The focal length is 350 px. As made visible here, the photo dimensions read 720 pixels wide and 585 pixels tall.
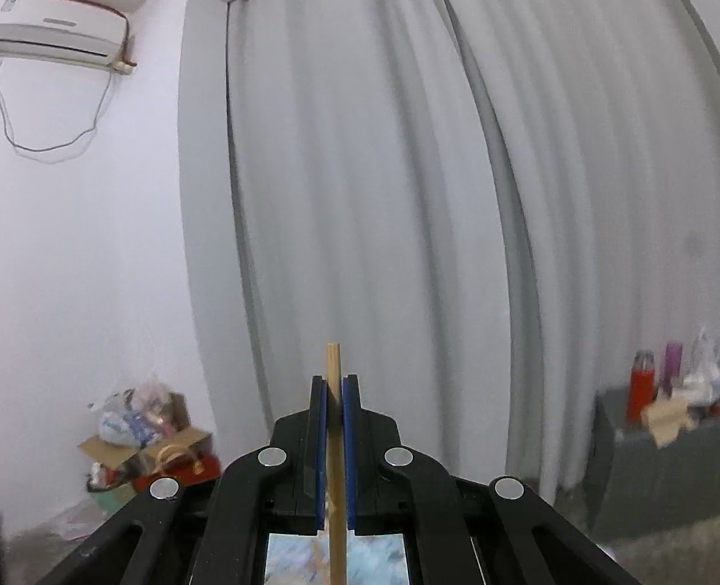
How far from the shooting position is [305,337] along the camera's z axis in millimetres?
1293

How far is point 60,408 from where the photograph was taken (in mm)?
1046

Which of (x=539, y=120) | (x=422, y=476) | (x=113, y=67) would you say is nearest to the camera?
(x=422, y=476)

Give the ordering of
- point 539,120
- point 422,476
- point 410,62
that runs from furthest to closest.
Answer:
point 410,62, point 539,120, point 422,476

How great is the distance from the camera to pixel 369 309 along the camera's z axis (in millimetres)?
1180

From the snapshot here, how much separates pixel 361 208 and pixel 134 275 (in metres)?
0.962

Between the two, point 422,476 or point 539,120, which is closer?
point 422,476

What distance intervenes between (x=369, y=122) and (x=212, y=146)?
0.611 meters

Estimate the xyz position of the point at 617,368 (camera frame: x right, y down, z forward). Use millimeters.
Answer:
(854, 239, 918)

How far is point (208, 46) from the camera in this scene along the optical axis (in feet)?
3.714

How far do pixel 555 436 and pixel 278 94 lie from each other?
60.23 inches

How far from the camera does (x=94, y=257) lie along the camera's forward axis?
1.242 meters

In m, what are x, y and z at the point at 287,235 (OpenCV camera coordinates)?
(-0.262, -0.209, 1.255)

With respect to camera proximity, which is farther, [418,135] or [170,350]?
[170,350]

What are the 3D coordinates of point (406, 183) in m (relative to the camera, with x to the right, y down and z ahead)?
(0.149, -0.340, 1.064)

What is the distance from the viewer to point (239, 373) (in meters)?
1.349

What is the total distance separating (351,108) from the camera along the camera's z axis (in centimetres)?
109.3

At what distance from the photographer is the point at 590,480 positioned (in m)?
0.836

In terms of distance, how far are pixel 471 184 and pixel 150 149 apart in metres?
1.166

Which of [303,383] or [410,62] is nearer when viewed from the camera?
[410,62]

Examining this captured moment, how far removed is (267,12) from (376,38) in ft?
1.926

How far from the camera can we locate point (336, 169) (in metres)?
1.149

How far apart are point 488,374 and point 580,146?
755 mm
